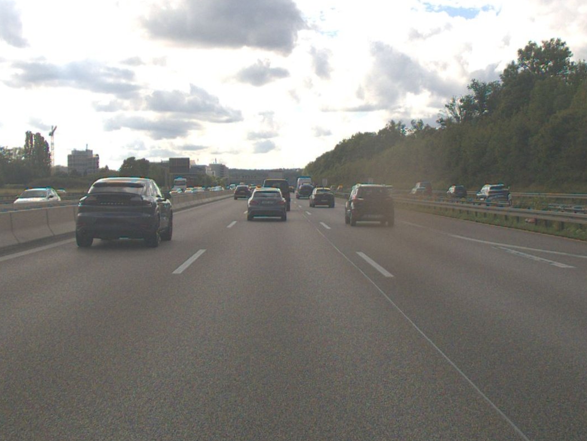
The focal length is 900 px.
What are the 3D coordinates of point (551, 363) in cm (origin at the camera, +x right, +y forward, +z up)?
(226, 787, -119)

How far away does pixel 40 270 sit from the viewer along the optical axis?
1599cm

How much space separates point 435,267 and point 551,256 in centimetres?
429

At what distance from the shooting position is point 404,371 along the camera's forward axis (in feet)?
24.5

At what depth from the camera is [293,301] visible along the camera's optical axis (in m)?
12.0

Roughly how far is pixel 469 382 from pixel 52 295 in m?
7.11

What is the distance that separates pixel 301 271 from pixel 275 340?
280 inches

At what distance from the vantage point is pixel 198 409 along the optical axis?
616cm

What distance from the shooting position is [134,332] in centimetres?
930

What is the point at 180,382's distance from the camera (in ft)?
23.3

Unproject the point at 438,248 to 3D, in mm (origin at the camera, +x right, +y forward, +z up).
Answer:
(3643, 22495, -667)

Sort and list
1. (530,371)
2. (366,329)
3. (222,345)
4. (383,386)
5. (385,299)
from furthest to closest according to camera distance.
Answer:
(385,299)
(366,329)
(222,345)
(530,371)
(383,386)

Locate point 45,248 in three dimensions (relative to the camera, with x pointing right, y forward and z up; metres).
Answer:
(-5.92, 21.51, -0.62)

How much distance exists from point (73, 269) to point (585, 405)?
38.0ft

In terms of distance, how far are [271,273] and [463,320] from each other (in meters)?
5.83

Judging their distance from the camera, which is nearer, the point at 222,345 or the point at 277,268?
the point at 222,345

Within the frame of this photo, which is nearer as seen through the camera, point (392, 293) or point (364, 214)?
point (392, 293)

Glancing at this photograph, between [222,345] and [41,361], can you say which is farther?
[222,345]

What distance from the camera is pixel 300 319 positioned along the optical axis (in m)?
10.3

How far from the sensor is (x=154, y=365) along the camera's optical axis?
771 centimetres

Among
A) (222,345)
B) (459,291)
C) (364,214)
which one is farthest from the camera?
(364,214)

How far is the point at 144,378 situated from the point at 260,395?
1068mm

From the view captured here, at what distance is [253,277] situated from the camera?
15130 mm
